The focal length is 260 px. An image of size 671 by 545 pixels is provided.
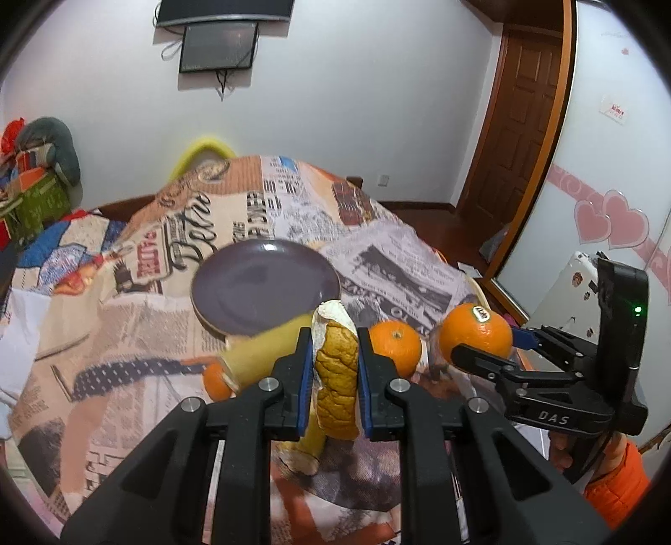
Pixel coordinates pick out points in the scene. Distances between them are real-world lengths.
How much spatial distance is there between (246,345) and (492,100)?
2.452 metres

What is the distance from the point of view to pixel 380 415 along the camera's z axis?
0.063 metres

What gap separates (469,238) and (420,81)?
1312mm

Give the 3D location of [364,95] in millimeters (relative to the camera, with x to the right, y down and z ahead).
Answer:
(180, -1123, 1373)

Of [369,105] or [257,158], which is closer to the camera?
[257,158]

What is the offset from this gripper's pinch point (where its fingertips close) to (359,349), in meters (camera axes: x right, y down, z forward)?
(0.009, -0.004, -0.033)

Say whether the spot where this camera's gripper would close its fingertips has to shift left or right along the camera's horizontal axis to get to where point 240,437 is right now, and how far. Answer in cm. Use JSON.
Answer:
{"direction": "left", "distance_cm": 2.3}

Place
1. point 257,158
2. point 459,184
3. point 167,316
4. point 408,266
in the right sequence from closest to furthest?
1. point 167,316
2. point 408,266
3. point 257,158
4. point 459,184

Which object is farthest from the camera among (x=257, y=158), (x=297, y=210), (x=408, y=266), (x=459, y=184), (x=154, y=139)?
(x=459, y=184)

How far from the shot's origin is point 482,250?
5.605 feet

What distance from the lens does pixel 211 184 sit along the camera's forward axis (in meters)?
0.552

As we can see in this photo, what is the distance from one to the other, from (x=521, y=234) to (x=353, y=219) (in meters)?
1.110

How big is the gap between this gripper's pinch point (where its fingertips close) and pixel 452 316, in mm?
111

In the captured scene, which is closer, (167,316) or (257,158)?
(167,316)

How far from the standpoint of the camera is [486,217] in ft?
6.300

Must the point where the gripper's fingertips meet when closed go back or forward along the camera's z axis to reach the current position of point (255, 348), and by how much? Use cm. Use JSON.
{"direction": "forward", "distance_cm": 5.9}

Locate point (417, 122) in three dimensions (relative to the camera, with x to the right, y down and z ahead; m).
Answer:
(0.609, -1.110, 1.634)

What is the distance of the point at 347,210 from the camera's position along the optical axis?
0.584 metres

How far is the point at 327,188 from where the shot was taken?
0.683 m

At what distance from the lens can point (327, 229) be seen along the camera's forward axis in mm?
489

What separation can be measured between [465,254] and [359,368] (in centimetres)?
189.0

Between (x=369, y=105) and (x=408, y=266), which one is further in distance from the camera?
(x=369, y=105)

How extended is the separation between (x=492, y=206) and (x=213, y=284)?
2.195m

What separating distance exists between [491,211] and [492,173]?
0.330 metres

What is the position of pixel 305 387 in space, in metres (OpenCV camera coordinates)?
(-0.010, 0.037, 0.077)

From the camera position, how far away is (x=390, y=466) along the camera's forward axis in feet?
0.536

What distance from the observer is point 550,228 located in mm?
949
